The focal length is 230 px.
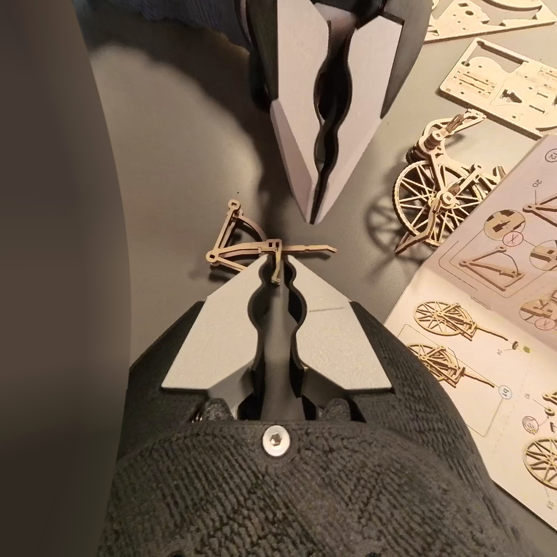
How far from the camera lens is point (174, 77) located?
8.43 inches

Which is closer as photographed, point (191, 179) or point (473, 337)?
point (473, 337)

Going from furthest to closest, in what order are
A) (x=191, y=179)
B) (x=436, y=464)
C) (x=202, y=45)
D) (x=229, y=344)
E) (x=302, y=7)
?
(x=202, y=45) > (x=191, y=179) > (x=302, y=7) > (x=229, y=344) > (x=436, y=464)

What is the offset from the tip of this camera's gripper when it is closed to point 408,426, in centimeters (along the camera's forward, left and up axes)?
(-9.7, -3.1, -4.9)

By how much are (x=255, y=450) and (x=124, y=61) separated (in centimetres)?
32.6

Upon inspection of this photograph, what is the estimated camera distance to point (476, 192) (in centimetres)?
16.6

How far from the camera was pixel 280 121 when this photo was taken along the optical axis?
0.395 feet

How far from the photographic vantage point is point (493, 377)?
14.0 centimetres

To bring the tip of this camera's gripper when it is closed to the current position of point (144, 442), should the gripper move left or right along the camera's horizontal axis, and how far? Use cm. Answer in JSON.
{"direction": "left", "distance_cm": 3.0}

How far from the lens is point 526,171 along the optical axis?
0.414 ft

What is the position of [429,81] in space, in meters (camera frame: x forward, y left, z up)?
(0.216, -0.140, 0.182)

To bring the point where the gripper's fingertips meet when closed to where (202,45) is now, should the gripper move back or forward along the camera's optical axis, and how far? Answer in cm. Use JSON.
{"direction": "forward", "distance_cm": 7.4}

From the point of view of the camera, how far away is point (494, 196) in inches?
5.29

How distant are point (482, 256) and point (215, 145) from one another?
207mm

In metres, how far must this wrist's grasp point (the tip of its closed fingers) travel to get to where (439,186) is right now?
0.12

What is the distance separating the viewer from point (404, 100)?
20.9cm

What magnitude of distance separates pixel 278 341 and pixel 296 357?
75mm

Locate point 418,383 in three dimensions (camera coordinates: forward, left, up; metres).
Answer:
(0.065, -0.039, -0.029)

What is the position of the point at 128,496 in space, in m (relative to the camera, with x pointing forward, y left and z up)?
(0.043, 0.027, -0.040)

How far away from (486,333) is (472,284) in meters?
0.03

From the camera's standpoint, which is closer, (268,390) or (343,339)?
(343,339)

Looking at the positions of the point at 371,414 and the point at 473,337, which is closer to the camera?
the point at 371,414

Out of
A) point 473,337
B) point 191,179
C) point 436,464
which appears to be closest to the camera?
point 436,464

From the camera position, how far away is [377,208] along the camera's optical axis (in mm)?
176

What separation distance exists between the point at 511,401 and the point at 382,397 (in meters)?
0.14

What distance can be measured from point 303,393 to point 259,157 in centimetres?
17.7

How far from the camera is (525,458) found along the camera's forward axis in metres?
0.13
